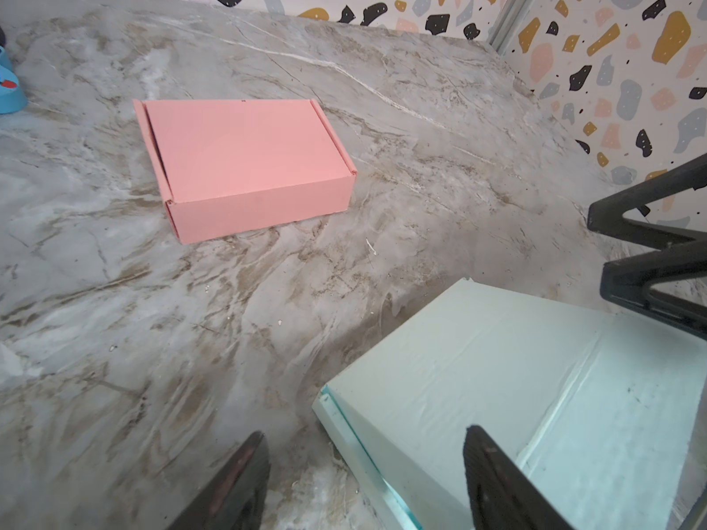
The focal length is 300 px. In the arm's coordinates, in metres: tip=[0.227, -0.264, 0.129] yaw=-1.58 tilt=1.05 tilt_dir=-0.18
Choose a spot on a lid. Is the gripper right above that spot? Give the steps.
Lid: at (475, 367)
Going straight down, the gripper lands at: (307, 466)
Gap right in the image ≈ 0.075 m
Gap up in the image ≈ 0.041 m
Image right, in the arm's axes = (cos(yaw), sin(yaw)) = (cos(-1.58), sin(-1.58)) = (-0.009, -1.000)
Image up, in the arm's axes = (-sin(yaw), cos(yaw)) = (1.000, -0.009)
Move = gap right × image right + gap up × image up = 0.075 × (-0.009, -1.000) + 0.041 × (1.000, -0.009) = (0.040, -0.075) m
New position = tip + move = (0.227, -0.264) + (0.040, -0.075) = (0.267, -0.339) m
Length of the move = √(0.040² + (-0.075)²) = 0.085 m
Lined up (within 0.02 m)? 0.085 ≥ 0.02, so no
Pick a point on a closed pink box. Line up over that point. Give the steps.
Closed pink box: at (245, 164)
Going straight down, the gripper lands at: (307, 466)
Gap right in the image ≈ -0.075 m
Gap up in the image ≈ 0.190 m
Image right, in the arm's axes = (cos(yaw), sin(yaw)) = (cos(-1.58), sin(-1.58)) = (-0.009, -1.000)
Image up, in the arm's axes = (-sin(yaw), cos(yaw)) = (1.000, -0.009)
Move = gap right × image right + gap up × image up = -0.075 × (-0.009, -1.000) + 0.190 × (1.000, -0.009) = (0.191, 0.073) m
New position = tip + move = (0.227, -0.264) + (0.191, 0.073) = (0.418, -0.191) m
Length of the move = √(0.191² + 0.073²) = 0.204 m
Lined up before moving (within 0.02 m)? 0.204 ≥ 0.02, so no
